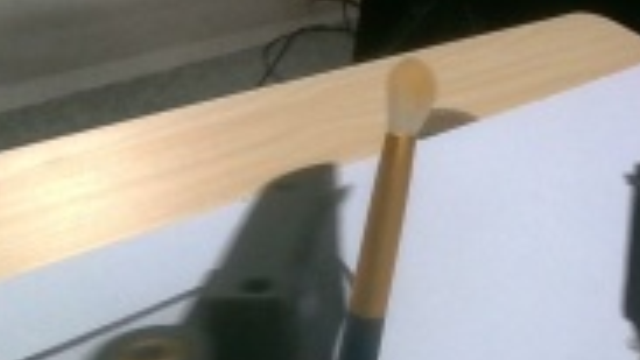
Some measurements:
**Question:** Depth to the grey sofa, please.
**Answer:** The camera can't see the grey sofa from here.

**Question:** Checking: how far is pixel 159,75 from my camera right now?
**Answer:** 180.1 cm.

**Question:** distance camera pixel 162,22
**Answer:** 181.9 cm.

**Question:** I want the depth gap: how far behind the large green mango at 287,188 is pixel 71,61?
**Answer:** I don't see any large green mango in this image.

**Question:** Find an orange-handled brush and give the pixel.
**Answer:** 379,267

